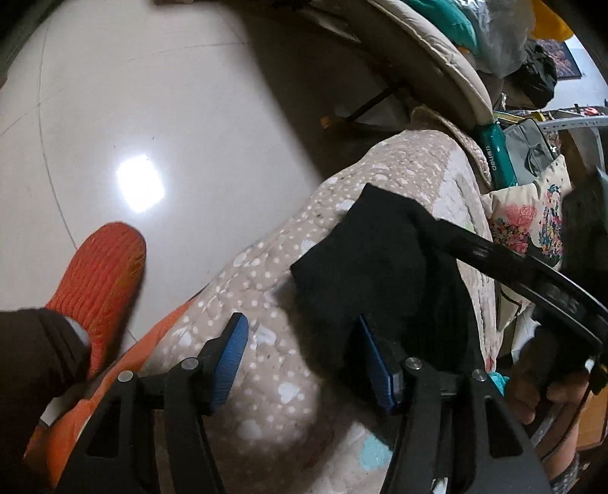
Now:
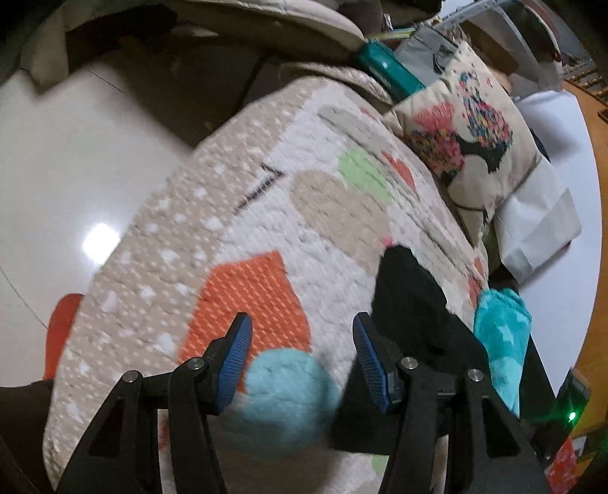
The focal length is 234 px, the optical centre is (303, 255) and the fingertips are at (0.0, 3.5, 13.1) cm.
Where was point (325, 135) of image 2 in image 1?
[459, 202]
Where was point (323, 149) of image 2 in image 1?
[458, 216]
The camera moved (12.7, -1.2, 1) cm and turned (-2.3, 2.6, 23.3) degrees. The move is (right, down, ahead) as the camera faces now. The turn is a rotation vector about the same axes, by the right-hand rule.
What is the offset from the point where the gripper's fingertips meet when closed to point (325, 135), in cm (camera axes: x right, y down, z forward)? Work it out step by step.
In image 1: (459, 202)
Lens distortion: too large to triangulate
Depth by eye ≈ 25.7 cm
Right of the camera ≈ 2.7 cm
Down from the camera ≈ -14.7 cm
From the fingertips = (right, down, depth) − fingertips = (2.7, -14.7, 25.7) − (0.0, 3.5, 13.1) = (2.7, -18.2, 12.6) cm
Between the fingers? no
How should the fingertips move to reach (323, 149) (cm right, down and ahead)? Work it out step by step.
In image 1: (458, 216)
Lens distortion: too large to triangulate
Depth by eye ≈ 24.4 cm
Right of the camera ≈ 2.3 cm
Down from the camera ≈ -12.0 cm
From the fingertips = (right, down, depth) − fingertips = (2.3, -12.0, 24.4) − (0.0, 3.5, 13.1) = (2.3, -15.5, 11.3) cm
Between the fingers? no
